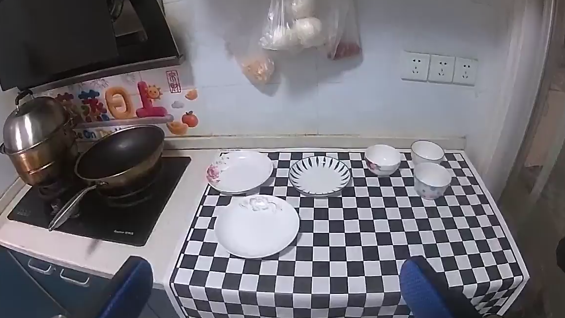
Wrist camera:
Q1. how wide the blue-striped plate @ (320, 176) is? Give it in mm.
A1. That'd be about 188mm.

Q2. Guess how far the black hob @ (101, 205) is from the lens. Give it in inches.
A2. Maybe 32.7in.

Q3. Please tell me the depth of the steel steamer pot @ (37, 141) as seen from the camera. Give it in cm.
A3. The steel steamer pot @ (37, 141) sits about 72.0cm away.

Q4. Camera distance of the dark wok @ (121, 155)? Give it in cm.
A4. Roughly 94.6cm from the viewpoint.

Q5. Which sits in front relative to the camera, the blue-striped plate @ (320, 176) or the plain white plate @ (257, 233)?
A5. The plain white plate is in front.

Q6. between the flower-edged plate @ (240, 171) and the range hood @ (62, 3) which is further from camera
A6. The flower-edged plate is farther.

